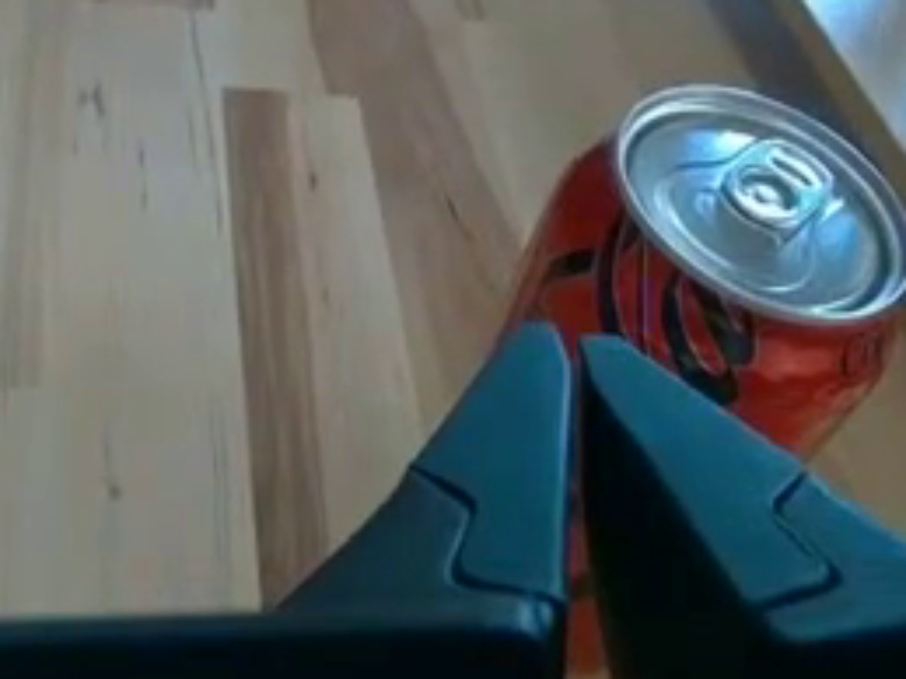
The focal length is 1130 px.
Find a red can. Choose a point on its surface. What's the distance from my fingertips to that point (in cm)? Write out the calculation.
Where the fingertips would meet: at (595, 373), depth ≈ 10.9 cm
Red can: at (725, 236), depth ≈ 18.1 cm
Ahead = object depth - fingertip depth = 18.1 - 10.9 = 7.2 cm
Right of the fingertips ≈ 2.8 cm
Down from the fingertips ≈ -1.0 cm
Total distance = √(ahead² + right² + down²) = √(7.2² + 2.8² + (-1.0)²) = 7.8 cm
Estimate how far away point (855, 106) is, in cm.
38.0
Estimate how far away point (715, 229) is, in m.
0.18
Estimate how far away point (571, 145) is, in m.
0.39
